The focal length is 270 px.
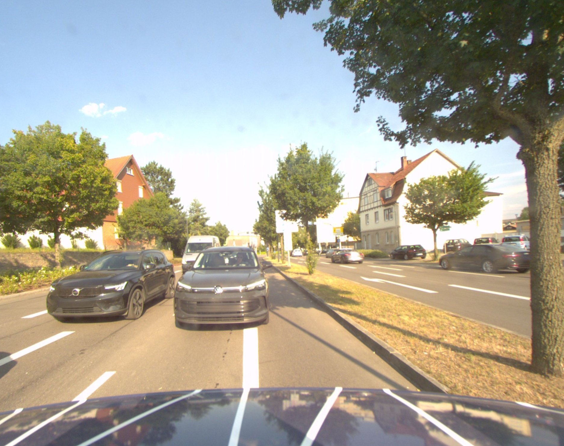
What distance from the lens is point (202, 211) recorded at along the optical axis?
51471 mm

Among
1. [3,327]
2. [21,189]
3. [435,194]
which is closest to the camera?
[3,327]

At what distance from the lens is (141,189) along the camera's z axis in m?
37.1

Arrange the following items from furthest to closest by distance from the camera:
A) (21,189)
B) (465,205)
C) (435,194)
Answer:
1. (435,194)
2. (465,205)
3. (21,189)

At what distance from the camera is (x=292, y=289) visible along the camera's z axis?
10917mm

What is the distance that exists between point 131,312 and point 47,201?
10.7 m

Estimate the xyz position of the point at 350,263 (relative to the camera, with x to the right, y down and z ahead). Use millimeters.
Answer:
(6335, 3902, 26652)

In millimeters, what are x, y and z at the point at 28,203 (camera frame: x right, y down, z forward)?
(-13797, -1135, 13320)

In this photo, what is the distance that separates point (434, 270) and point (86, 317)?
18.5 meters

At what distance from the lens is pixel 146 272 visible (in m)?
6.46

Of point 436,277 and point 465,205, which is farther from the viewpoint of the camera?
point 465,205

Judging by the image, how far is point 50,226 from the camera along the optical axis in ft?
44.2

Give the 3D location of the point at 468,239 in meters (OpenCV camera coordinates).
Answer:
(21.81, 2.16, 35.67)

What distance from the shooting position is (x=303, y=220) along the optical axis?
12.8 metres

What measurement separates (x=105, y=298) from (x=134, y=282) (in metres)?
0.83

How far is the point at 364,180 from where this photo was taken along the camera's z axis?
43316 millimetres

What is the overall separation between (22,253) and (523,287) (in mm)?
29449

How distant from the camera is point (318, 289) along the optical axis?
10.0 meters

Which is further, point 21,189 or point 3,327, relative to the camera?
point 21,189

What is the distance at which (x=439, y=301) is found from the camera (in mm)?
8154

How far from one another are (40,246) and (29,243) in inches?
33.8

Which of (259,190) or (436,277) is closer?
(436,277)

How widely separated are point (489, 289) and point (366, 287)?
398cm
